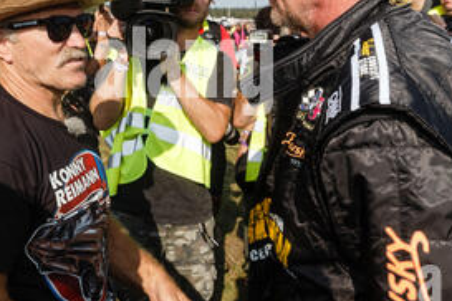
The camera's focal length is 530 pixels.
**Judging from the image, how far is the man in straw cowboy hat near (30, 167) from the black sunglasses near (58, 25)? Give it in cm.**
28.4

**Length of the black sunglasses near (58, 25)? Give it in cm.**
16.8

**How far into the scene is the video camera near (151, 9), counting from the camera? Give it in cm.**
124.3

